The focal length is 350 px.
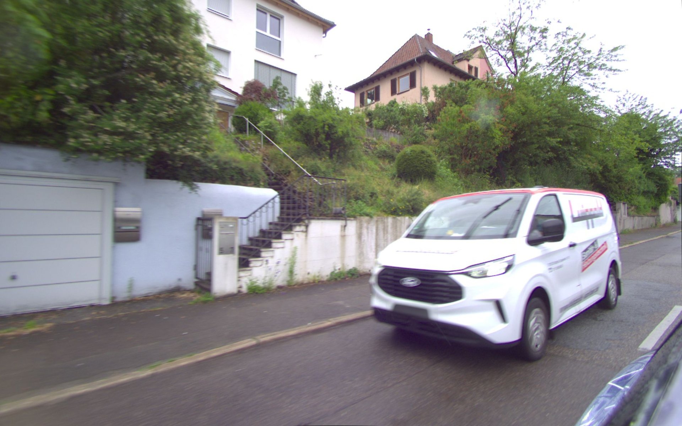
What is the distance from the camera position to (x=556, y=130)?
19874 millimetres

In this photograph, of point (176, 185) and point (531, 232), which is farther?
point (176, 185)

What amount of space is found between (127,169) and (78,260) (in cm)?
176

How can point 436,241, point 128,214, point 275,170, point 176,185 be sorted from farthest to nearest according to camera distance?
point 275,170 > point 176,185 > point 128,214 > point 436,241

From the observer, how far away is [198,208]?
747 centimetres

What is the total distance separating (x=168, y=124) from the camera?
261 inches

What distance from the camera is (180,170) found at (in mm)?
7462

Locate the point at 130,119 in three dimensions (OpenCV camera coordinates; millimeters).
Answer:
(-3311, -1381, 5666)

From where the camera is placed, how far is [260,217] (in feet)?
27.4

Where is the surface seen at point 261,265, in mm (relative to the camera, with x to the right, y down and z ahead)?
(-1513, 1115, 7177)

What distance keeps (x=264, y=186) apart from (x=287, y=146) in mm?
2569

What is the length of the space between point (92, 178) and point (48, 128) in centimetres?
108

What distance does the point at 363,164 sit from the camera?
12804 millimetres

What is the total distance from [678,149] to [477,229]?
40915 millimetres

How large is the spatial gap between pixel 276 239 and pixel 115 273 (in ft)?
9.88

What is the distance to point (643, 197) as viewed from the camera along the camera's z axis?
28525 millimetres

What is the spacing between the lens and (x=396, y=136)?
57.6ft

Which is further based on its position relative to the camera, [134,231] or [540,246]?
[134,231]

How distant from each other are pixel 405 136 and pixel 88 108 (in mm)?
13906

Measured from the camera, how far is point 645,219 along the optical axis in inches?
1086

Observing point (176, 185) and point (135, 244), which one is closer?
point (135, 244)

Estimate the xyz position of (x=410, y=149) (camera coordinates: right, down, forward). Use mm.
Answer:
(2652, -2029, 12549)

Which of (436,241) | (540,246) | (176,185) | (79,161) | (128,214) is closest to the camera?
(540,246)
